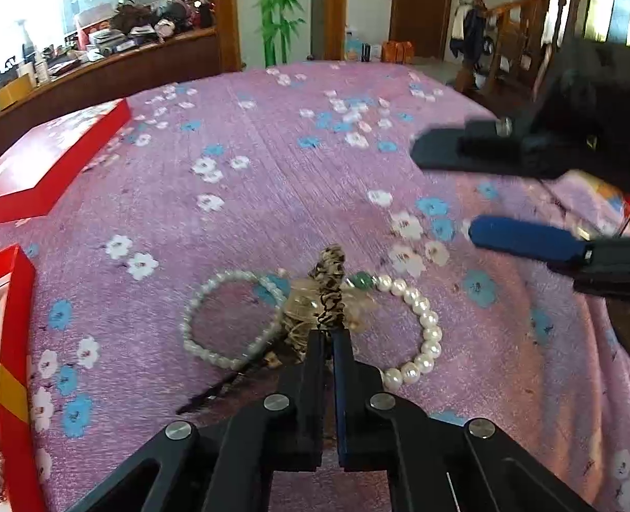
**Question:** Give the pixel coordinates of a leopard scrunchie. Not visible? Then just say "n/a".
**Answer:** (330, 290)

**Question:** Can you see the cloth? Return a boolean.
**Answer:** true

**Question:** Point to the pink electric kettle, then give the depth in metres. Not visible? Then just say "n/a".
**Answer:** n/a

